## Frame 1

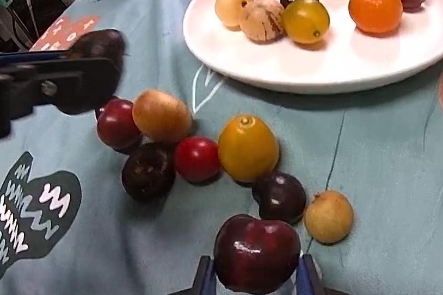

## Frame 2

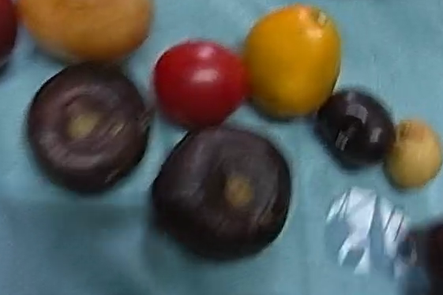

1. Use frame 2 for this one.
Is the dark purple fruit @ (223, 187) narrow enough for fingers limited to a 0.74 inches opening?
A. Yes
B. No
B. No
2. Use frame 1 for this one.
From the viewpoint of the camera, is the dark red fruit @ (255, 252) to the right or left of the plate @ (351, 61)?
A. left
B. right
A. left
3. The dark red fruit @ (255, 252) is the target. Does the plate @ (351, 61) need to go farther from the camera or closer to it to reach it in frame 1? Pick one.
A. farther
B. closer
B. closer
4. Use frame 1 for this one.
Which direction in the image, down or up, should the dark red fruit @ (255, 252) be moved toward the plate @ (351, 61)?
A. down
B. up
B. up
